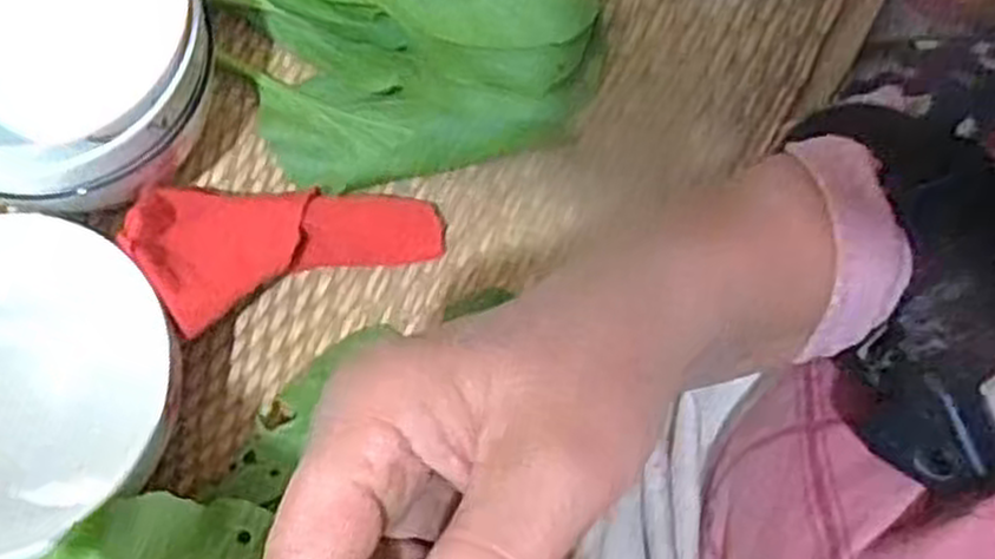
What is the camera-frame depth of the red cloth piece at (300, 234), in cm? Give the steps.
Edges: (155, 294), (431, 203)
True size across the line of sight ≈ 11.9 cm
Apparent size = √((431 - 155)² + (294 - 203)²) = 291 px
Focal length ≈ 930 px
Depth = focal length · true size / apparent size = 930 · 11.9 / 291 = 38.0 cm
